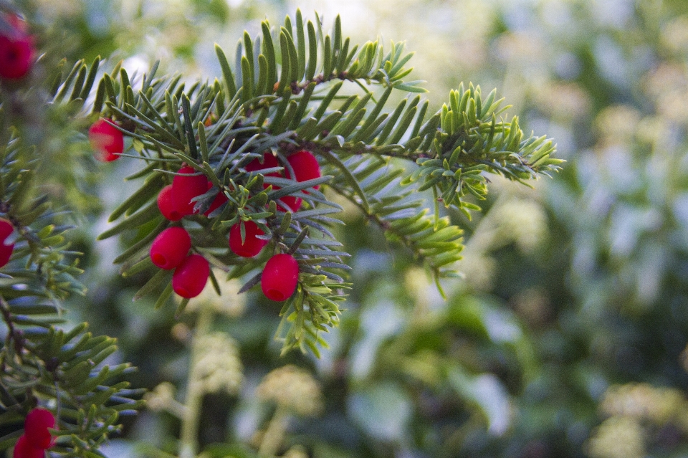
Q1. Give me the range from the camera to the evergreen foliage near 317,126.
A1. 193 mm

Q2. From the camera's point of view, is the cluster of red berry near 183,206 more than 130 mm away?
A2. yes

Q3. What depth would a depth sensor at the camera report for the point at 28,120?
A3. 143 mm

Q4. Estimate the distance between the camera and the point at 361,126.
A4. 199 mm

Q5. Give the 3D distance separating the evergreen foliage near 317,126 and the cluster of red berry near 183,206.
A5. 39 mm

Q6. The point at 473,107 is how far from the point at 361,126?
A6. 30 mm

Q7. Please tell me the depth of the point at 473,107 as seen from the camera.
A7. 186 mm

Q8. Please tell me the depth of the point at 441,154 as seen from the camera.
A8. 189 mm

